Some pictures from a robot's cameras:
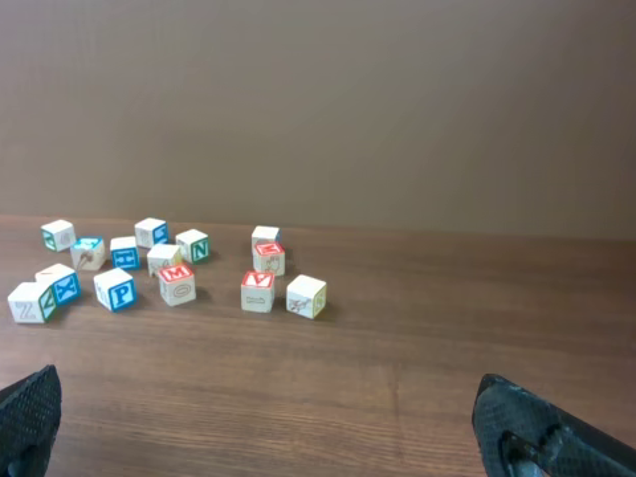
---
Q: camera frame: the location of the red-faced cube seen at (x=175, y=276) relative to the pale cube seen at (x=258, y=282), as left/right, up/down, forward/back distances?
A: 9 cm to the left, then 1 cm up, then 1 cm forward
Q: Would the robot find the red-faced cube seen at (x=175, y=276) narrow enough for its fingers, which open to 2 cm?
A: no
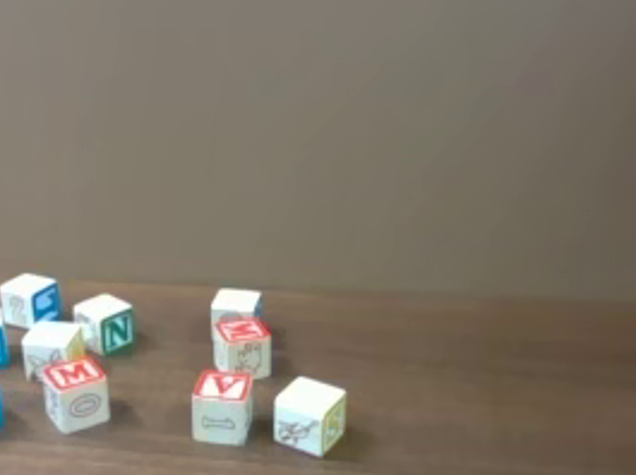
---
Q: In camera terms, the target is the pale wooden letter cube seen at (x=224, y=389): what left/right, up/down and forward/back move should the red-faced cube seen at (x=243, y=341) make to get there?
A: 1 cm to the left, then 2 cm down, then 6 cm back
